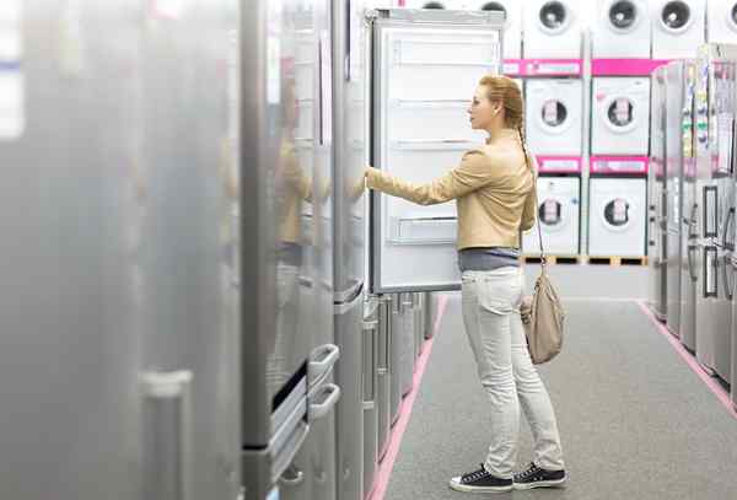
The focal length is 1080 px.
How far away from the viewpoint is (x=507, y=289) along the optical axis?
13.8ft

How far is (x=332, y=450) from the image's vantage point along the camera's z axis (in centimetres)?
296

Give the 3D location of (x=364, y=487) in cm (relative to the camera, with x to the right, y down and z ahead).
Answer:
(-2, 93, 424)

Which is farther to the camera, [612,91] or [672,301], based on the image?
[612,91]

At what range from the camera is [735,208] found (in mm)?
5859

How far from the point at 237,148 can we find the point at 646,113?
9.16 meters

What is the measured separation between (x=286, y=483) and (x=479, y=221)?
210cm

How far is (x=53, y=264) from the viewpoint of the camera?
3.66 ft

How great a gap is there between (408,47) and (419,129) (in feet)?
1.22

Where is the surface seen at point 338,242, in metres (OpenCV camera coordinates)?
(-0.09, -0.02, 3.23)

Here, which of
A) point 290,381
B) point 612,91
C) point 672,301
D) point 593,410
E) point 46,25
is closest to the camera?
point 46,25

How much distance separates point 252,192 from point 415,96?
2.93 meters

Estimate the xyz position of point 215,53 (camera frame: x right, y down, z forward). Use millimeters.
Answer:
(-231, -296, 1631)

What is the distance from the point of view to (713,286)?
6.49 m

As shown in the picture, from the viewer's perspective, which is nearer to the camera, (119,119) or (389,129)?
(119,119)

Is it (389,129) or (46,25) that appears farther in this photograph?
(389,129)

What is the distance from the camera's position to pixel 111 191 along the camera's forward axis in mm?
1249

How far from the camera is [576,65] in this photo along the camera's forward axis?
10.4 meters

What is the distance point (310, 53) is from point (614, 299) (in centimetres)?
807

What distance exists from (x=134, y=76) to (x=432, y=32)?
3.55 meters

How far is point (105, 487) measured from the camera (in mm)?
1267

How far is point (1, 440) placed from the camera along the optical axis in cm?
104

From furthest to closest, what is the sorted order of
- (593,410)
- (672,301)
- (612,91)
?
1. (612,91)
2. (672,301)
3. (593,410)
